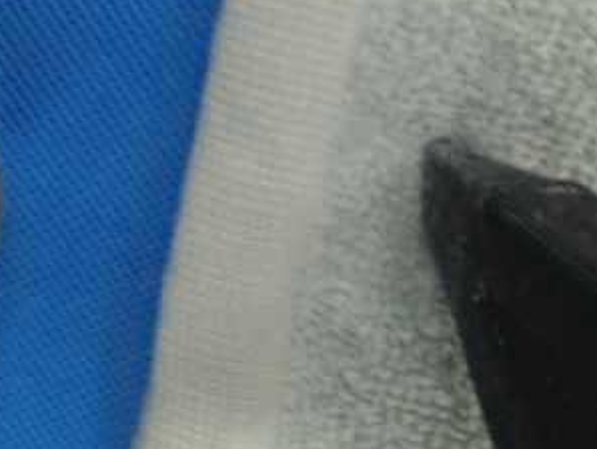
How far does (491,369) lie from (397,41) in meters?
0.043

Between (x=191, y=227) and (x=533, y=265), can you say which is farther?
(x=191, y=227)

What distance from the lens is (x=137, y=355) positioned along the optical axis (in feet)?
0.583

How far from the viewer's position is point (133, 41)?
162 mm

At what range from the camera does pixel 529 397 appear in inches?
5.40

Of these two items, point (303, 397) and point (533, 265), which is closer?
point (533, 265)

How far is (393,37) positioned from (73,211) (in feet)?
0.160

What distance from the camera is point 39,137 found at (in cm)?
16.7

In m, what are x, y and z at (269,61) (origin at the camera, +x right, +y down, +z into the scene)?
(-0.004, -0.021, 0.161)

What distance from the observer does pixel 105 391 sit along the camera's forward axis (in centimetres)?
18.0

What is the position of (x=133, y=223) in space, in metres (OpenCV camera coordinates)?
(-0.022, 0.000, 0.170)

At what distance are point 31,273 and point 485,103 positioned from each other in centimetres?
6.5

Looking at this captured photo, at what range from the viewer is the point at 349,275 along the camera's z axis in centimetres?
17.1

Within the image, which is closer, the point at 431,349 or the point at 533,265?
the point at 533,265

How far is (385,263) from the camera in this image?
6.69 inches

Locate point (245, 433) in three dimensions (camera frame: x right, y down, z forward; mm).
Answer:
(-7, 29, 180)

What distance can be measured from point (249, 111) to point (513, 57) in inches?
1.33

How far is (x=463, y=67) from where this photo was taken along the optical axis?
0.524 feet

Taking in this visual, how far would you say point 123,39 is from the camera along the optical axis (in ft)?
0.530

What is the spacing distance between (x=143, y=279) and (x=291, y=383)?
2.5 centimetres

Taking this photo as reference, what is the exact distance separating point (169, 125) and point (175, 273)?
21mm
